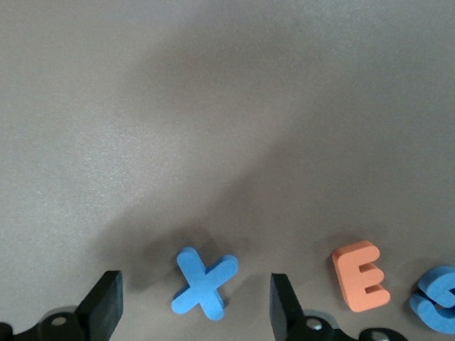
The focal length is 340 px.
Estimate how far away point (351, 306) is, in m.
0.163
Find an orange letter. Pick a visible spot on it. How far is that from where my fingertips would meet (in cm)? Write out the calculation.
Where the fingertips would meet: pixel (195, 295), depth ≈ 16.4 cm
Orange letter: pixel (358, 275), depth ≈ 16.0 cm
Forward = object depth − fingertip depth = 16.0 − 16.4 = -0.4 cm
Right of the fingertips ≈ 7.9 cm
Down from the fingertips ≈ -1.1 cm
Distance = √(forward² + right² + down²) = √((-0.4)² + 7.9² + (-1.1)²) = 8.0 cm
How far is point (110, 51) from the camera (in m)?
0.150
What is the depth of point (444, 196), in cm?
16.2
